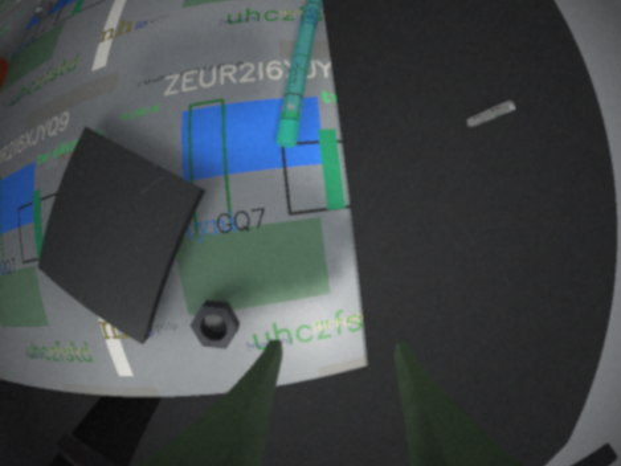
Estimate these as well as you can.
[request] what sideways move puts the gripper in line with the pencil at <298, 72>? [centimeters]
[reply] 2.0 cm left
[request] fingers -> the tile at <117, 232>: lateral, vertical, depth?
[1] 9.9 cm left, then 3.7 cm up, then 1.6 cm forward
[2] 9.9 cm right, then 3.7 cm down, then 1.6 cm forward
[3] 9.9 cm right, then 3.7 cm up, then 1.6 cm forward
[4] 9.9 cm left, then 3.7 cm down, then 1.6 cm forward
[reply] [1]
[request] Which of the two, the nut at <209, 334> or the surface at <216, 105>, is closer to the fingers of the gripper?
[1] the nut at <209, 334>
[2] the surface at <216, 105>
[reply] [1]
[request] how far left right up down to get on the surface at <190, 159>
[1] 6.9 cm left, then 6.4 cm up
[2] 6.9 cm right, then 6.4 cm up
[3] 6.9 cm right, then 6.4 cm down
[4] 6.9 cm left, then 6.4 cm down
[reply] [1]
